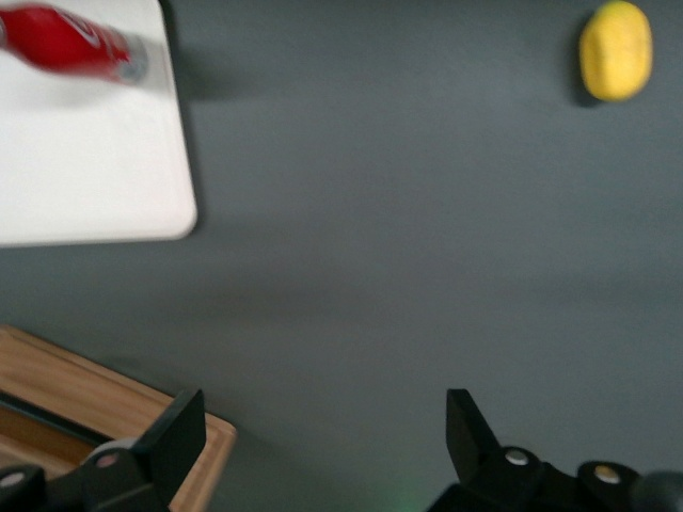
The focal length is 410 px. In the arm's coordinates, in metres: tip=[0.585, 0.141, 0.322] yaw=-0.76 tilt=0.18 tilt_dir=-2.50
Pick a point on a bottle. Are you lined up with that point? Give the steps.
Bottle: at (69, 44)
Spot straight below the gripper: (347, 216)
Offset right in the picture ≈ -0.209 m
Offset up in the picture ≈ 0.164 m
Picture right, in the arm's axes = (cos(yaw), sin(yaw)) = (cos(-0.76), sin(-0.76)) = (0.725, -0.689)
Picture up, in the arm's axes = (-sin(yaw), cos(yaw)) = (0.689, 0.725)
Move = offset right × picture right + offset up × picture up = -0.209 × (0.725, -0.689) + 0.164 × (0.689, 0.725) = (-0.039, 0.263) m
Goal = tip + move = (0.585, 0.141) + (-0.039, 0.263) = (0.546, 0.404) m
Length of the move = √((-0.039)² + 0.263²) = 0.266 m
Lined up (within 0.02 m)? 0.266 ≥ 0.02, so no
